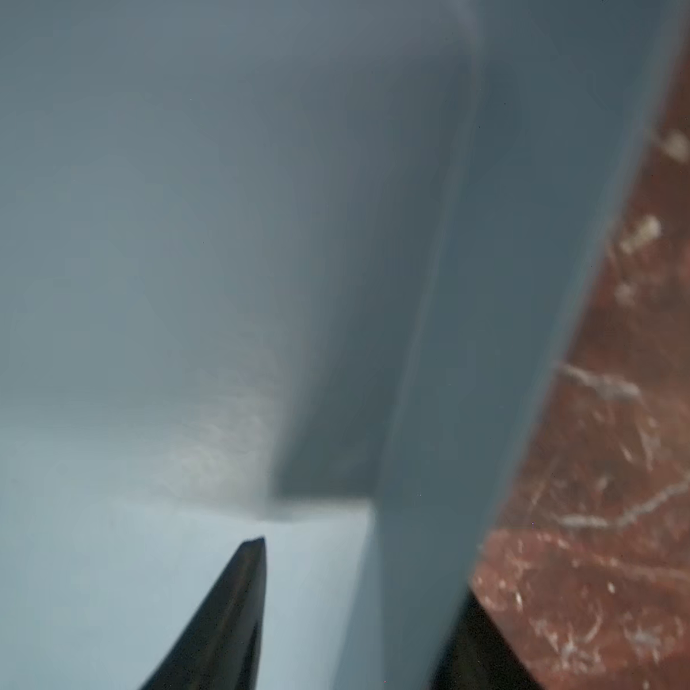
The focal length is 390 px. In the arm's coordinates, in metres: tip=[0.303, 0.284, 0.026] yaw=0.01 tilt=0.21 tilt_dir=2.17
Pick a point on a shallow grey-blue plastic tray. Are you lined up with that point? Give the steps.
Shallow grey-blue plastic tray: pixel (230, 231)
Going straight down, the gripper lands at: (346, 519)
Error right in the image ≈ -0.025 m
Error up in the image ≈ 0.072 m
Image right, in the arm's axes = (cos(yaw), sin(yaw)) = (cos(0.01), sin(0.01)) = (1.000, 0.010)
Image up, in the arm's axes = (-sin(yaw), cos(yaw)) = (-0.010, 1.000)
Move = error right × image right + error up × image up = -0.025 × (1.000, 0.010) + 0.072 × (-0.010, 1.000) = (-0.026, 0.072) m
Goal = tip + move = (0.303, 0.284) + (-0.026, 0.072) = (0.277, 0.356) m
Distance to move = √((-0.026)² + 0.072²) = 0.077 m
Lined up (within 0.02 m)? 0.077 ≥ 0.02, so no
